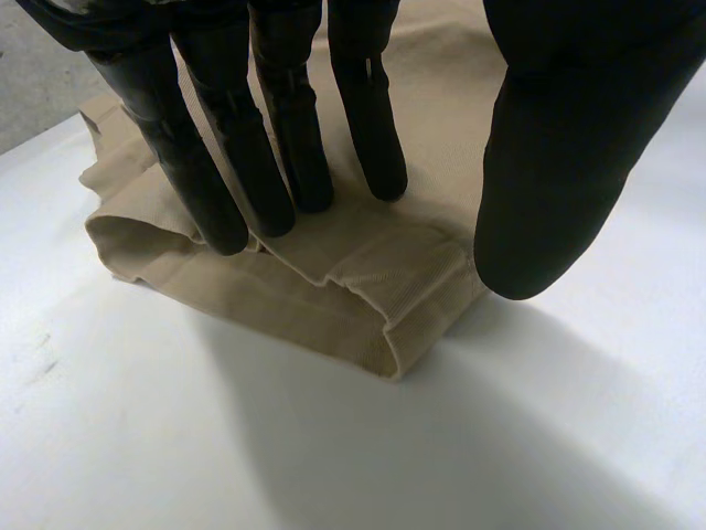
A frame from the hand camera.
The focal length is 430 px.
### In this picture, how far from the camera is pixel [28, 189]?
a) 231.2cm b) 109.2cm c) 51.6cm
c)

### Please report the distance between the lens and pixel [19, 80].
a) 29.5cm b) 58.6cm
b)

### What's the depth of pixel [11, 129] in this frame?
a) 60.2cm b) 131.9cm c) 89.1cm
a)

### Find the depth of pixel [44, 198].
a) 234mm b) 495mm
b)

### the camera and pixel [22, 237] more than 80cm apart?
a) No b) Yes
a)

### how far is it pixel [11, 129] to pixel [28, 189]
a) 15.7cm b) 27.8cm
a)

